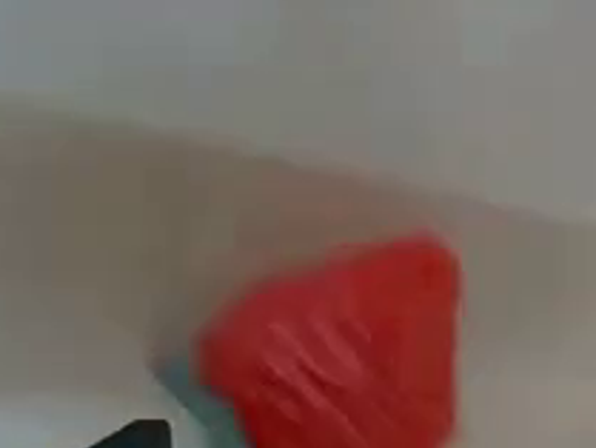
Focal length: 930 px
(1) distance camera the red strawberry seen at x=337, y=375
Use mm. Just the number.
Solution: 100
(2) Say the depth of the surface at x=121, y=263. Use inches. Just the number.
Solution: 4.9
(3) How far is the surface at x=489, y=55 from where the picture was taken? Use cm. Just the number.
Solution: 11.6
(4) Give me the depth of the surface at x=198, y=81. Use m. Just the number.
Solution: 0.118
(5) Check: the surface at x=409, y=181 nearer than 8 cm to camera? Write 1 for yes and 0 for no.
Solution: 0
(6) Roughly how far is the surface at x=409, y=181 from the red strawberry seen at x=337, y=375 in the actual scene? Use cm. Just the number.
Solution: 3.2
